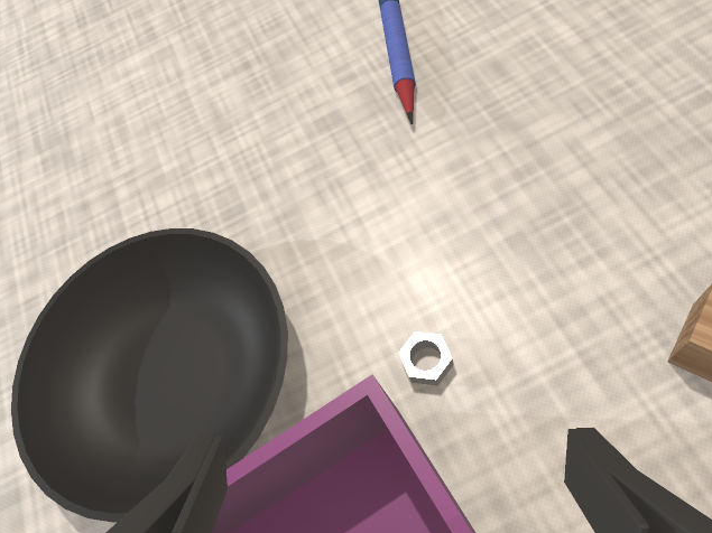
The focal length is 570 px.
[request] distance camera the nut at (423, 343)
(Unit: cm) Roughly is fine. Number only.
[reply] 24
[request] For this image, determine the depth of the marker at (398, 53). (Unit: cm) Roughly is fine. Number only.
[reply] 30
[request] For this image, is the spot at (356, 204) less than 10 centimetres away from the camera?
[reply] No.
